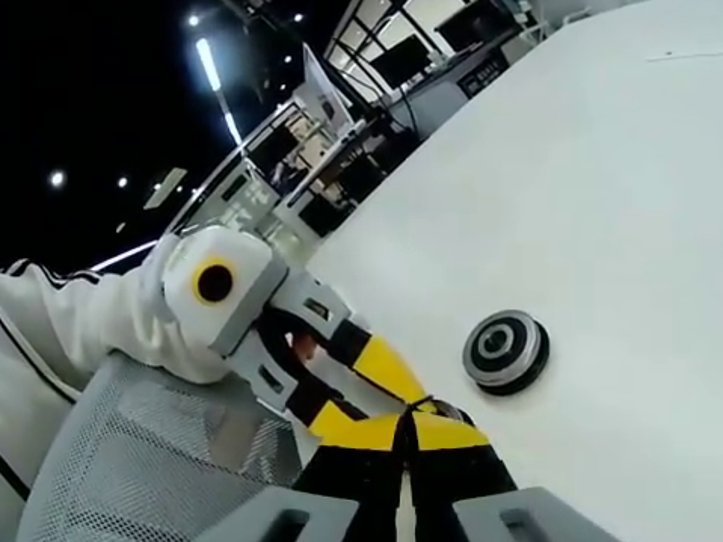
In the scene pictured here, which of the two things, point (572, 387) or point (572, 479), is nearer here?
point (572, 479)

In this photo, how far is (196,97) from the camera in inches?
135.32

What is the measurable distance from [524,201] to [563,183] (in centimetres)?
3.7

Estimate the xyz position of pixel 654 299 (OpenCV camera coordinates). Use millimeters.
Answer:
(134, 15, 101)

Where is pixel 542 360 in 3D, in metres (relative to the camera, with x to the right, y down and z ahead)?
(0.082, 0.042, 0.125)

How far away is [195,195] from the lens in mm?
5249

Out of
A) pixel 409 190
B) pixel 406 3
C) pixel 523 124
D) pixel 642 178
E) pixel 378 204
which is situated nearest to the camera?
pixel 642 178

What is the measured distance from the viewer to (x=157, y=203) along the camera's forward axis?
4.725 m

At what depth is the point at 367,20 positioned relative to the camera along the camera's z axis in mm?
3849

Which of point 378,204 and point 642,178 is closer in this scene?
point 642,178

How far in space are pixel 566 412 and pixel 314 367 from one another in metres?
0.237

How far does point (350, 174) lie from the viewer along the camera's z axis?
3.751m

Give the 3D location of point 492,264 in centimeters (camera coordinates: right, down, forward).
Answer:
(9.3, -0.4, 21.2)

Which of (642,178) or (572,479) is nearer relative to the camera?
(572,479)

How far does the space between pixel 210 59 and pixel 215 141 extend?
2647 mm

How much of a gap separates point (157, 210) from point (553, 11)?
6.181m

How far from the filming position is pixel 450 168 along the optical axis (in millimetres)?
412

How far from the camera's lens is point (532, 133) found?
0.306 metres

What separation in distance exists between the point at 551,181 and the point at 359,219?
14.37 inches

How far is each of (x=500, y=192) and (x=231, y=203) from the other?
5707mm

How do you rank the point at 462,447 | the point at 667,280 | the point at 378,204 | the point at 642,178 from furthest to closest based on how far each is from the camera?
the point at 378,204
the point at 642,178
the point at 667,280
the point at 462,447

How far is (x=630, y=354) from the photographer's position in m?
0.098

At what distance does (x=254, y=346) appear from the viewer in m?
0.194
